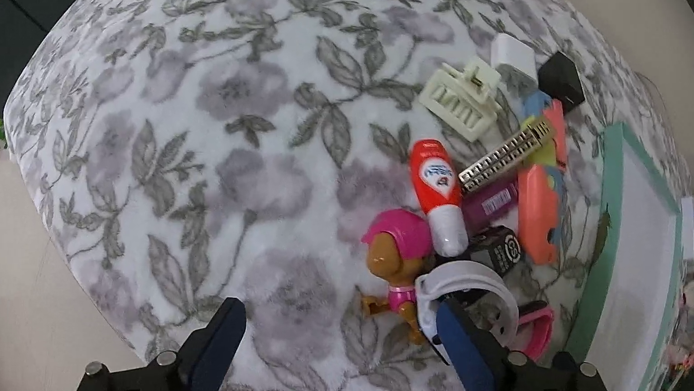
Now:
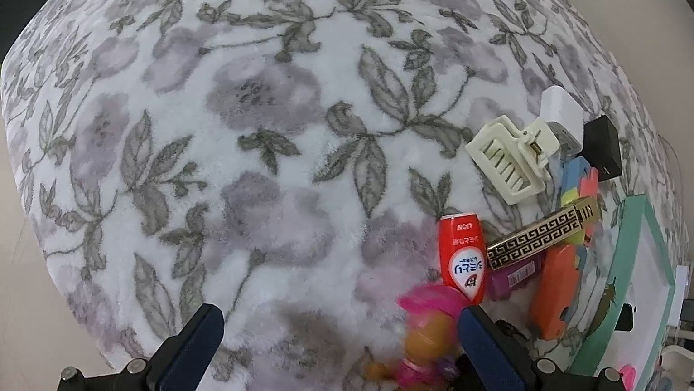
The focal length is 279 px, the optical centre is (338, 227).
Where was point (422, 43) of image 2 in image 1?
[369, 24]
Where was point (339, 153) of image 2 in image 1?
[307, 122]
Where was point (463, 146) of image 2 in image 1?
[417, 99]
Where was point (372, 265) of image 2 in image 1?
[348, 208]
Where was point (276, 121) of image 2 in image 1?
[253, 107]
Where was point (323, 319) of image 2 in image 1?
[312, 262]
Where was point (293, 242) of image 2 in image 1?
[278, 199]
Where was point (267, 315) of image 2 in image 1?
[262, 266]
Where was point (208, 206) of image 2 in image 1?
[206, 183]
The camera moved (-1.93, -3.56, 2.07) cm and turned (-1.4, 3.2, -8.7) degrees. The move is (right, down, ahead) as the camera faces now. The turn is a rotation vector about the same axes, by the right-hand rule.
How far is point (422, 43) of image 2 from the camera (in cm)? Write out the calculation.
In image 1: (369, 24)
Lens distortion: too large to triangulate
Estimated depth ≈ 16.0 cm
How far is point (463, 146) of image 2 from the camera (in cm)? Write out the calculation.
In image 1: (417, 99)
Lens distortion: too large to triangulate
Estimated depth ≈ 15.8 cm
